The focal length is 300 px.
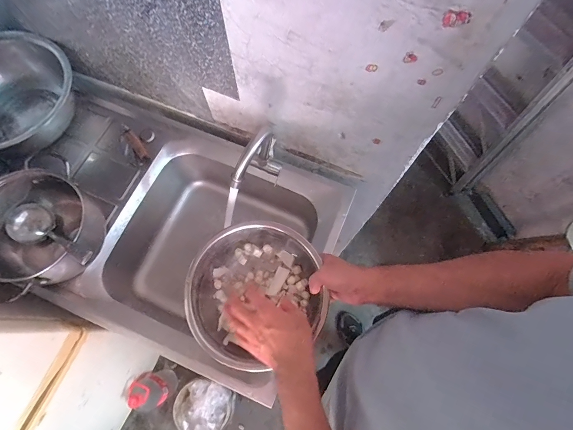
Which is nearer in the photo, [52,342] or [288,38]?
[288,38]

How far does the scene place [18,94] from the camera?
797 mm

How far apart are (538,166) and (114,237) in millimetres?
1618

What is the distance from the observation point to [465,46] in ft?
1.25

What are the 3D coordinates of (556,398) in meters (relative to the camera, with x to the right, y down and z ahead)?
(0.174, 0.119, 0.186)

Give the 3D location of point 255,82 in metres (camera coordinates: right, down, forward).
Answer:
(-0.059, -0.251, 0.583)

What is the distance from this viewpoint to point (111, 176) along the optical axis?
0.77m

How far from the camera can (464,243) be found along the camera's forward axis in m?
1.65

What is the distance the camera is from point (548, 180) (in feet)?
4.25

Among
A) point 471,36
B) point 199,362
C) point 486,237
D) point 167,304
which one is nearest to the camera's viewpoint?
point 471,36

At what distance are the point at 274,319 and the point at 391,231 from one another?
146.5cm

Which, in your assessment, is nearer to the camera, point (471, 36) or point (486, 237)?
point (471, 36)

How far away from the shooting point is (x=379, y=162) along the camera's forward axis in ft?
2.10

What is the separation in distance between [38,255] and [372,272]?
0.76 meters

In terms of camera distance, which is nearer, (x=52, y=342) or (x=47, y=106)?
(x=52, y=342)

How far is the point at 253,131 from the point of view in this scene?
2.413 feet

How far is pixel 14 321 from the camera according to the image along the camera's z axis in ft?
1.75

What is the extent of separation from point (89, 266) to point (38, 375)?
0.23 m

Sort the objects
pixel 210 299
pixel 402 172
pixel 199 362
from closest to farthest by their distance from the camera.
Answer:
pixel 210 299 → pixel 199 362 → pixel 402 172

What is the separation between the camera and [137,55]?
2.205 ft

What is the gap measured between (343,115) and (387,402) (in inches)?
18.23

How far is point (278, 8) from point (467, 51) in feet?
0.84

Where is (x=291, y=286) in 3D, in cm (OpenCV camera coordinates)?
(1.0, 13.2, 53.4)
